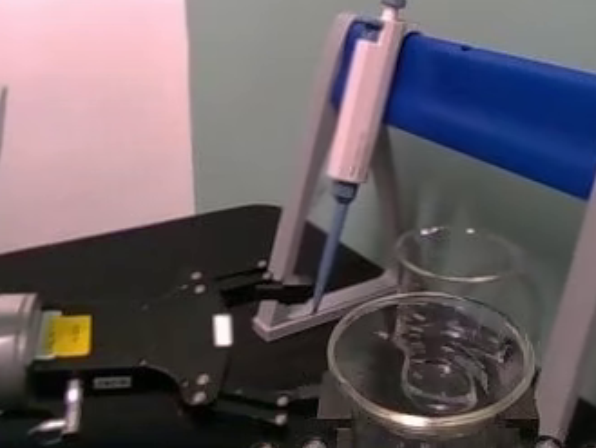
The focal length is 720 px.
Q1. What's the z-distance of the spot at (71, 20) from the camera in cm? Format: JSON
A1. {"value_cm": 98.3}

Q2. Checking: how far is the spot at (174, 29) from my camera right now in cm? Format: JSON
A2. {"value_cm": 104.1}

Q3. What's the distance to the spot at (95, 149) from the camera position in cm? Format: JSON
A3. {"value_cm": 106.8}

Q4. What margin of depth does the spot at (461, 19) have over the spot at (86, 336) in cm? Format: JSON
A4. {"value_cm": 19.2}

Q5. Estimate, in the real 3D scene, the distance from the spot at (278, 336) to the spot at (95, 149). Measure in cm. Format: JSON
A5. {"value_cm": 56.0}

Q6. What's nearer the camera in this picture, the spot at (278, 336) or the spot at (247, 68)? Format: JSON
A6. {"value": "spot at (278, 336)"}

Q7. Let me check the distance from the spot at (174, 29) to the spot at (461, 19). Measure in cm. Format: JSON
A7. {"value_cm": 57.0}

